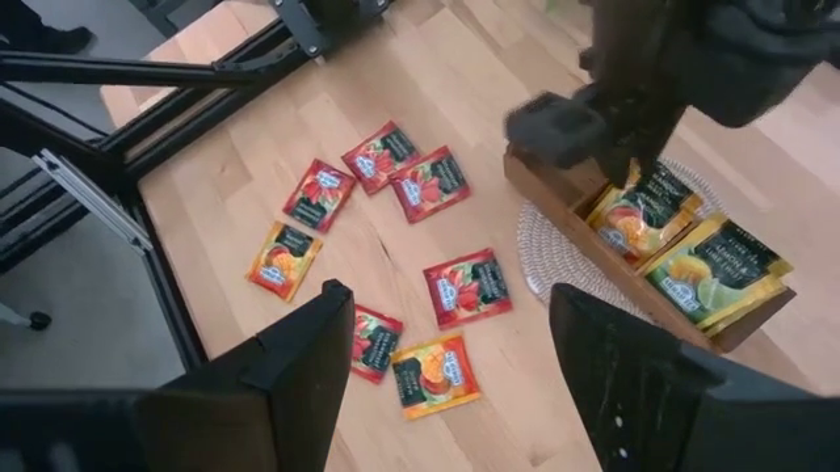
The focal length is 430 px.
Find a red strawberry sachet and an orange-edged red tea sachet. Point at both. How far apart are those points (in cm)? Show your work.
Red strawberry sachet: at (467, 287), depth ≈ 43.2 cm
Orange-edged red tea sachet: at (433, 371), depth ≈ 41.6 cm
Offset across the image ≈ 8.7 cm
Depth offset = 43.2 - 41.6 = 1.6 cm
Distance = √(offset across the image² + depth offset²) = √(8.7² + 1.6²) = 8.8 cm
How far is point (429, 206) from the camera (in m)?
0.47
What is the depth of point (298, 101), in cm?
55.2
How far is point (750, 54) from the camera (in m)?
0.20
